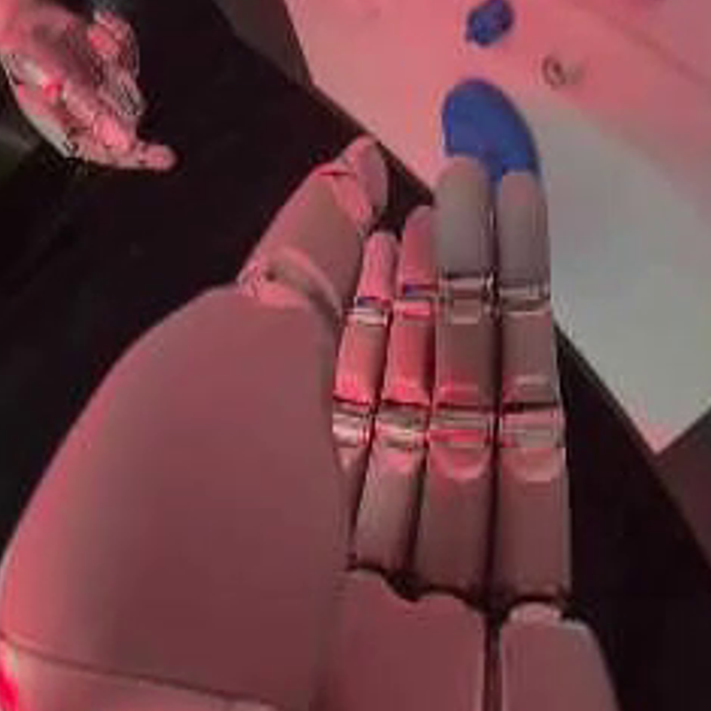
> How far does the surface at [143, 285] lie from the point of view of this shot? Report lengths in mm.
801 millimetres
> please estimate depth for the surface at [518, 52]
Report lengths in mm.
151 millimetres
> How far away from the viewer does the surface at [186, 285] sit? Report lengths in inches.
29.8 inches
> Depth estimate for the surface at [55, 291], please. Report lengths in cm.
89.4 centimetres
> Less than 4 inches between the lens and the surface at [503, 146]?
no
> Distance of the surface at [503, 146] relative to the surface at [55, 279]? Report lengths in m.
1.159 metres
